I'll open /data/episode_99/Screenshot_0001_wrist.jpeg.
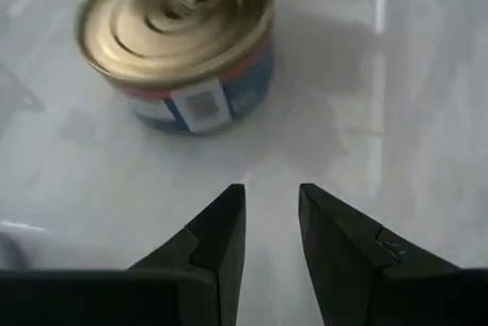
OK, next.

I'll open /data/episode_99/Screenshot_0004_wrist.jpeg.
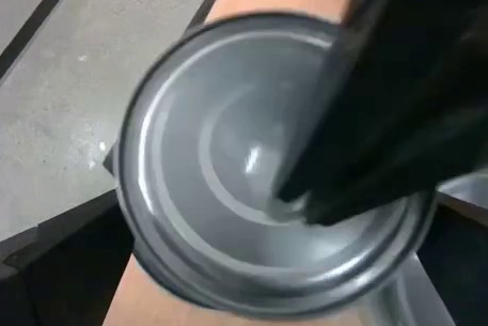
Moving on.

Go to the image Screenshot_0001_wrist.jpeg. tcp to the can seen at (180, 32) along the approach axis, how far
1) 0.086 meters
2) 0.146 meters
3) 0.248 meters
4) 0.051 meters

4

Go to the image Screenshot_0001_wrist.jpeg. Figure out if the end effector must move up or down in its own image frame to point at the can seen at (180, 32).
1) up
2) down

1

